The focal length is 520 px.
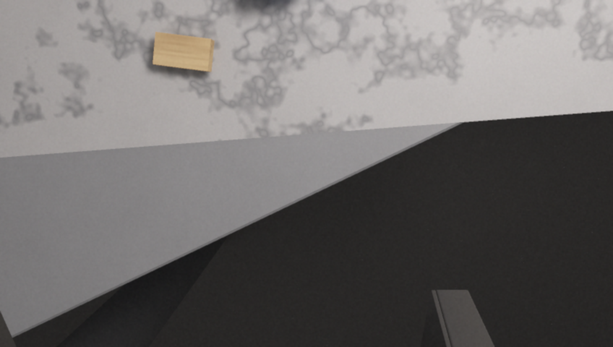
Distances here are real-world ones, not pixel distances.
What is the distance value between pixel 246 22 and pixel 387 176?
925 mm

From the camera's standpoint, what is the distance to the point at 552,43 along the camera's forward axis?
36.2 centimetres

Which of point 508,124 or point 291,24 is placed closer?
point 291,24

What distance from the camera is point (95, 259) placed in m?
0.397

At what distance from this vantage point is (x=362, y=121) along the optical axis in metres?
0.375

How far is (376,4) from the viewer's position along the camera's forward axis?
0.363m

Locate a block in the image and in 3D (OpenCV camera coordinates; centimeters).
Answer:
(183, 51), at (-8.6, -8.5, 36.1)

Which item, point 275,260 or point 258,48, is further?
point 275,260

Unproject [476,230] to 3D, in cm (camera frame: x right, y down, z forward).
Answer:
(41.6, 13.9, 126.5)

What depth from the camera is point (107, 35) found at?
37.3 cm

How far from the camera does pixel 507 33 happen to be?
0.362 meters

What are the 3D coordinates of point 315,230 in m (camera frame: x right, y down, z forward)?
(0.022, 0.140, 1.280)

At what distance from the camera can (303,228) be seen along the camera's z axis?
4.199 feet

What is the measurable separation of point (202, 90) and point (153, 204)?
9.4 cm

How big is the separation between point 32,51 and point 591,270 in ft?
4.290

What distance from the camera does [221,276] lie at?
1.305 metres

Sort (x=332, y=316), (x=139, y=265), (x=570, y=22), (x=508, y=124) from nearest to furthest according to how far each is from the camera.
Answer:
(x=570, y=22)
(x=139, y=265)
(x=508, y=124)
(x=332, y=316)

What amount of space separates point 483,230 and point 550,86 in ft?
3.138
